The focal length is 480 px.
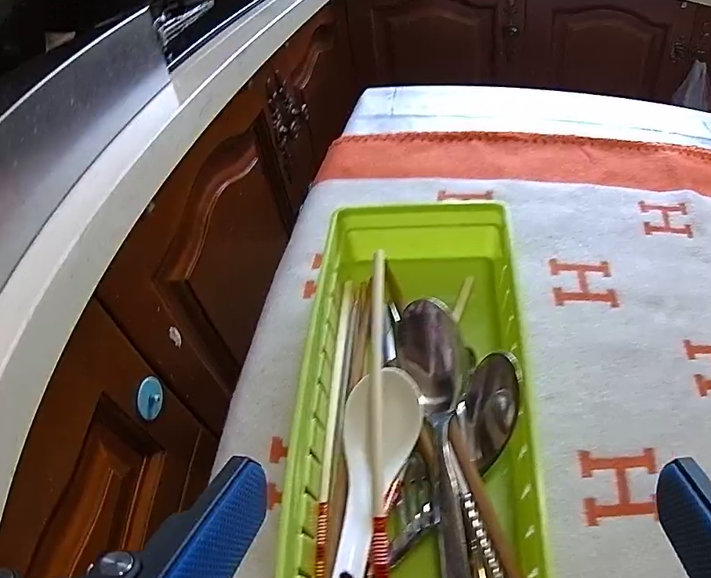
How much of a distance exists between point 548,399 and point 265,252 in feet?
1.494

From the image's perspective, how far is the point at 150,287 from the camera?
399 millimetres

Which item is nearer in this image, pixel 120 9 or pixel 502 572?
pixel 502 572

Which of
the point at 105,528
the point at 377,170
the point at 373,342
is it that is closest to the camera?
the point at 373,342

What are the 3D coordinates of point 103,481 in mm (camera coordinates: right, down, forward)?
(-209, 143, 325)

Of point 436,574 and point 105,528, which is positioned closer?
point 436,574

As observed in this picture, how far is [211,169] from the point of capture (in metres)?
0.494

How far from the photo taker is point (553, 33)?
0.816 m

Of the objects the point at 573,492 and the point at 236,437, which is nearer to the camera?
the point at 573,492

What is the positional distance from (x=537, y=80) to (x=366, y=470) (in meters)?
0.933

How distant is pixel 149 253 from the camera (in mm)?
395

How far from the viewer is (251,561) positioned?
0.223m

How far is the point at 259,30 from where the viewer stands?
0.522 meters

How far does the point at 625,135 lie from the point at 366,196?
28.6cm

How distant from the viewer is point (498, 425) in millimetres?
226

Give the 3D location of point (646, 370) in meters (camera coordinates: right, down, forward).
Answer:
(0.177, 0.049, 0.254)

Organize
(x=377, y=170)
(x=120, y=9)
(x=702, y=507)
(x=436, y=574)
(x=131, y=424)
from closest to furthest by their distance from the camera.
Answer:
(x=702, y=507) → (x=436, y=574) → (x=131, y=424) → (x=377, y=170) → (x=120, y=9)

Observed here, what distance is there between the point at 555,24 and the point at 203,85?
0.736 m

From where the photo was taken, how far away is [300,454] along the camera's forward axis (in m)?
0.221

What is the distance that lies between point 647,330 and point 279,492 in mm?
252

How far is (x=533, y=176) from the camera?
396 mm

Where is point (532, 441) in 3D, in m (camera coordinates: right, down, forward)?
(0.077, 0.068, 0.196)

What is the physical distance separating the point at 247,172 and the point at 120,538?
1.391ft
